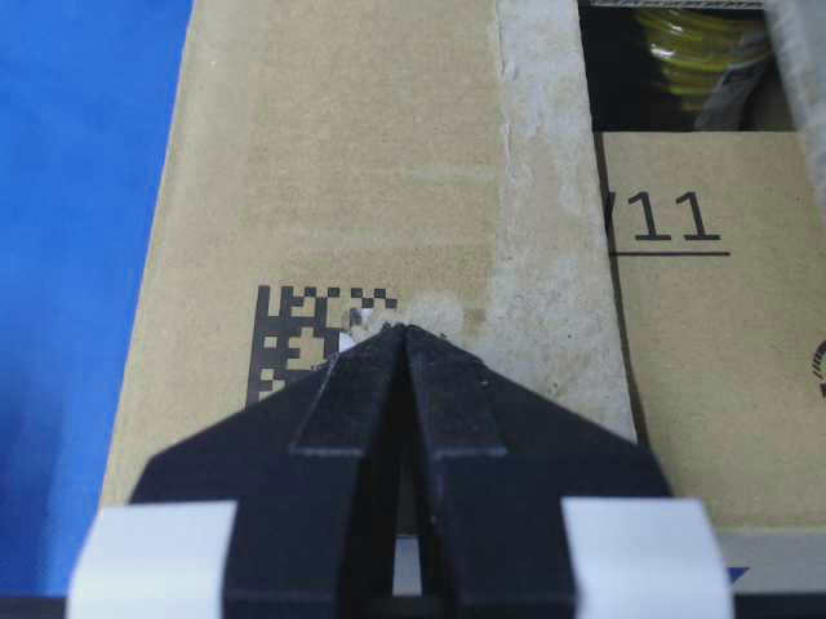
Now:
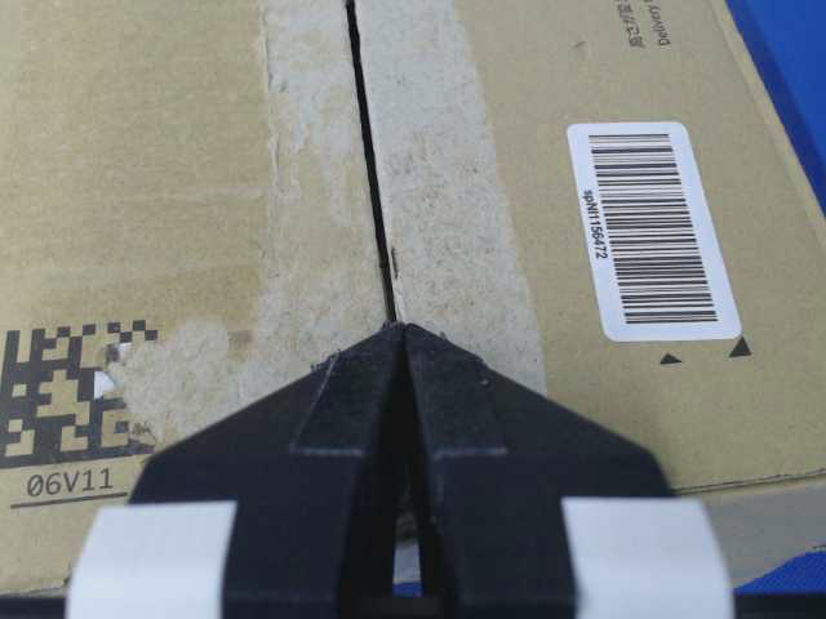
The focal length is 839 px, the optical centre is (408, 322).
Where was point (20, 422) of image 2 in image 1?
[271, 371]
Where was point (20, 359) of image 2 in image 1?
[270, 313]
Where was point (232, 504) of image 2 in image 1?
on the gripper
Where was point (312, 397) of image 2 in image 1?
on the gripper
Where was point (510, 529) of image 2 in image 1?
on the gripper
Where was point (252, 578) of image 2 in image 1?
on the gripper
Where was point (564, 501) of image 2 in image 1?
on the gripper
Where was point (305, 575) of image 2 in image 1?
on the gripper
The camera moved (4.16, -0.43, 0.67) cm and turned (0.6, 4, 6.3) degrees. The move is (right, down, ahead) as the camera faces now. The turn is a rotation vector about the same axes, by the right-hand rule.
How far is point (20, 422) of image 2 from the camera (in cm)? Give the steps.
Same point in image 1: (271, 371)
Lens distortion: small
Corrected for the turn = (271, 371) rotated by (-0.6, -4, -6.3) degrees = (217, 399)
Shift in x = 217 − 20 = 197 px
Pixels from centre = 217 − 408 = -191 px
Depth = (focal length × move right − pixels from centre × move ahead) ÷ shift = (839 × 4.16 − (-191) × 0.67) ÷ 197 = (3490.24 − (-127.97)) ÷ 197 = 3618.21 ÷ 197 = 18.4 cm
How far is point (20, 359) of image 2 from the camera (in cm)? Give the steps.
Same point in image 1: (270, 313)
Lens distortion: small
Corrected for the turn = (270, 313) rotated by (-0.6, -4, -6.3) degrees = (209, 340)
Shift in x = 209 − 20 = 189 px
Pixels from centre = 209 − 408 = -199 px
Depth = (focal length × move right − pixels from centre × move ahead) ÷ shift = (839 × 4.16 − (-199) × 0.67) ÷ 189 = (3490.24 − (-133.33)) ÷ 189 = 3623.57 ÷ 189 = 19.2 cm
